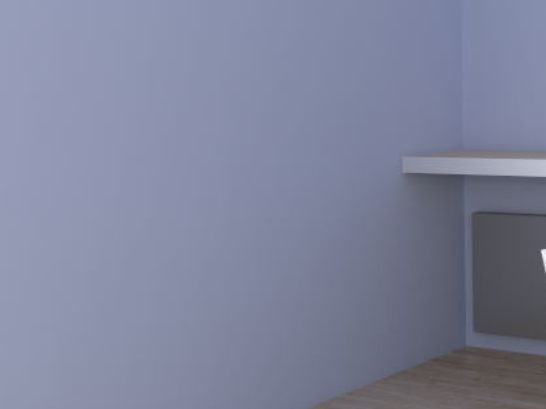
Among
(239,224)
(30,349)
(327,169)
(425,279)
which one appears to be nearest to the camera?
(30,349)

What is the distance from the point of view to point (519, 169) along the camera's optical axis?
4.15 meters

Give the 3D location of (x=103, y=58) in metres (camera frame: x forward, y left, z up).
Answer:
(3.31, 0.46, 0.40)

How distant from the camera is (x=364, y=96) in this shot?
4262mm

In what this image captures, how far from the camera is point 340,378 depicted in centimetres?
421

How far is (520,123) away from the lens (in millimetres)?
4637

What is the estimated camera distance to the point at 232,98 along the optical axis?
3.72 meters

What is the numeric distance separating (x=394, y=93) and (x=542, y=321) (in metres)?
1.09

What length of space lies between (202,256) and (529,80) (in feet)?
5.55

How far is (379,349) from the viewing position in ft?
14.4

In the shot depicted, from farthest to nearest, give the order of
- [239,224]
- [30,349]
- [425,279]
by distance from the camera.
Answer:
[425,279], [239,224], [30,349]

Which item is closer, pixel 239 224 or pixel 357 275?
pixel 239 224

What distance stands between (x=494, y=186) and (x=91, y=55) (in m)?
2.04

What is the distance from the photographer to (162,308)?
11.5 feet

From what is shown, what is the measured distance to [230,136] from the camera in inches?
146

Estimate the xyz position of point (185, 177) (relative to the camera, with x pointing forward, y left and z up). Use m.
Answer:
(3.57, 0.26, 0.08)

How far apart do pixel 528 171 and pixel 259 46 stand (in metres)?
1.08

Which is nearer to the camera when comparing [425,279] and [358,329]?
[358,329]

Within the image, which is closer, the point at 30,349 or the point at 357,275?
the point at 30,349

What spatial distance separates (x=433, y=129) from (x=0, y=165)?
2.06 metres

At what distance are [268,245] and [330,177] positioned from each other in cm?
40

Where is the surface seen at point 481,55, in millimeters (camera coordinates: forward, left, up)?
(4722, -847, 609)

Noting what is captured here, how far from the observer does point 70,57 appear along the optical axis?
323 centimetres
